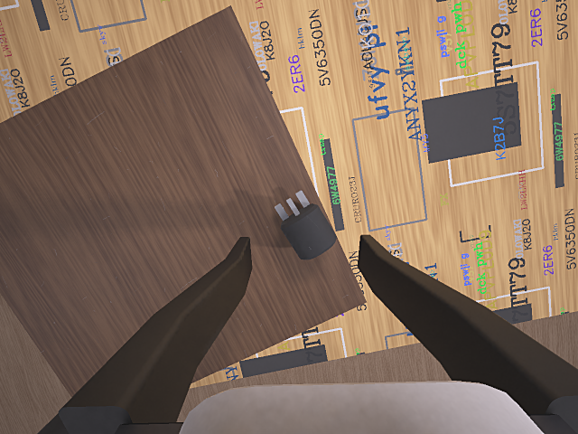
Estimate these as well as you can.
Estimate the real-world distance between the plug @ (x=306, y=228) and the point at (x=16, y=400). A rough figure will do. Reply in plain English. Taking depth into account, the plug @ (x=306, y=228) and the point at (x=16, y=400) are 1861 millimeters apart.
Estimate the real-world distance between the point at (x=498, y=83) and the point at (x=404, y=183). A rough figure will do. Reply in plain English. Taking depth into account, the point at (x=498, y=83) and the point at (x=404, y=183) are 122 millimeters apart.
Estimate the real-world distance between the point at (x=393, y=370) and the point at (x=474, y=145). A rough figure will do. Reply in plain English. Taking depth into account, the point at (x=393, y=370) and the point at (x=474, y=145) are 1286 millimeters apart.
